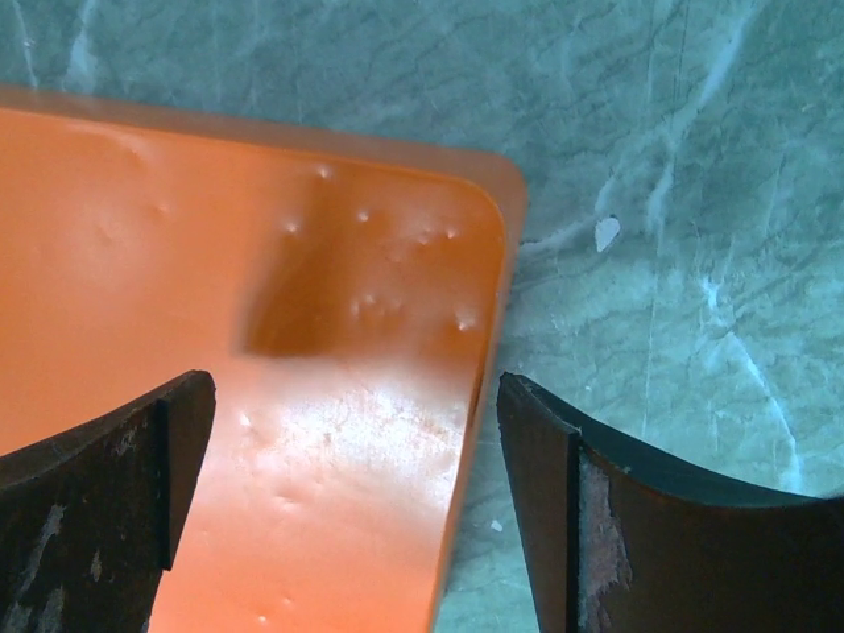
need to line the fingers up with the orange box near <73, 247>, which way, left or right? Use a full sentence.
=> From the hand's current position, the orange box near <73, 247> is to the left.
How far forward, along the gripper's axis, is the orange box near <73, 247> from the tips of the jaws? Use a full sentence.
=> The approach depth from the fingertips to the orange box near <73, 247> is about 0.039 metres.
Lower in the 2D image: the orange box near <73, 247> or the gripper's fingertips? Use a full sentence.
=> In the 2D image, the gripper's fingertips appear lower than the orange box near <73, 247>.
